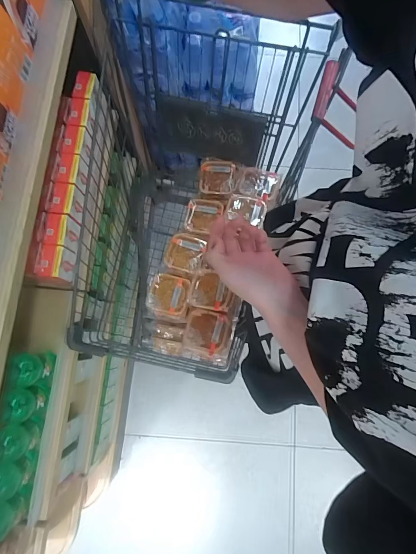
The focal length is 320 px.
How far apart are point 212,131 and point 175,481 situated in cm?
129.8

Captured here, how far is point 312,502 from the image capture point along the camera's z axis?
126.3cm

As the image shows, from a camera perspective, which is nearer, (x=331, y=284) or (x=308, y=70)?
(x=331, y=284)

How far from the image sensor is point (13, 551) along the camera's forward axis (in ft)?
1.99

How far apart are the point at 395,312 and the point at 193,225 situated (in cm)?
65.1

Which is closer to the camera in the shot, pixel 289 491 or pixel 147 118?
pixel 147 118

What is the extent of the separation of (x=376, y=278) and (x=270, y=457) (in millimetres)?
1298

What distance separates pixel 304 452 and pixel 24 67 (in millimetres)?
1445

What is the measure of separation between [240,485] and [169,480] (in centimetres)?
28.6

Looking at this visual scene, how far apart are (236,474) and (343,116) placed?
1.31 metres

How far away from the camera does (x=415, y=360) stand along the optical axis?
0.19 metres

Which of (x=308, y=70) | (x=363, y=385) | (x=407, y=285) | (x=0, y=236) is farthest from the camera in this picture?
(x=308, y=70)

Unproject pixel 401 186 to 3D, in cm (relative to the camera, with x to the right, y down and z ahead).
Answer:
(17.1, -8.0, 28.7)

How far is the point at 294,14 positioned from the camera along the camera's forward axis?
0.987ft

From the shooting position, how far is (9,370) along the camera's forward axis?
0.57 m

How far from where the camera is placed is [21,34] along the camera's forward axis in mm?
465

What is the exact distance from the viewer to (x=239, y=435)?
1318 millimetres

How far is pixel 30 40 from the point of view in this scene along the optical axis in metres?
0.48

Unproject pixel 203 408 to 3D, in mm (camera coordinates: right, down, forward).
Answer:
(-19, 559, 1376)

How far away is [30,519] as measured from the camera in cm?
63.0

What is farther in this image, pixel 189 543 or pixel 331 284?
pixel 189 543

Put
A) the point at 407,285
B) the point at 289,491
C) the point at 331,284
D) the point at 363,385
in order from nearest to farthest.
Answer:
the point at 407,285 → the point at 363,385 → the point at 331,284 → the point at 289,491

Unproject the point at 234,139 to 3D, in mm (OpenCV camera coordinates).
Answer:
(65, -345, 812)
